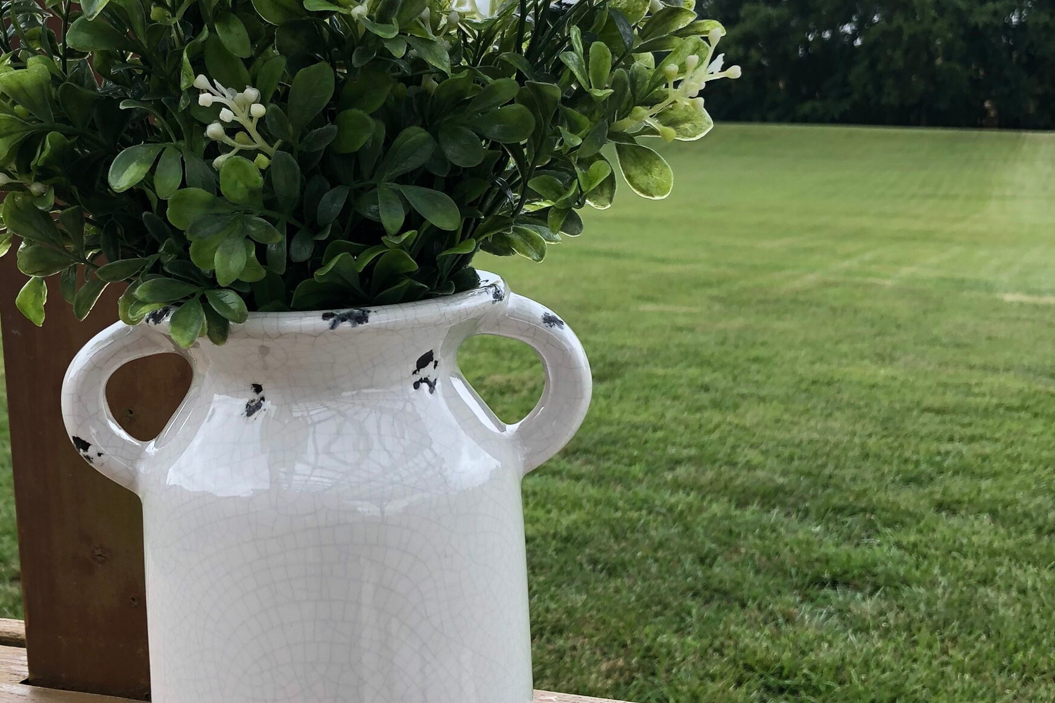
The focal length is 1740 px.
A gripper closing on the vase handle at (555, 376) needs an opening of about three centimetres.
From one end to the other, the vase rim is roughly eleven centimetres.
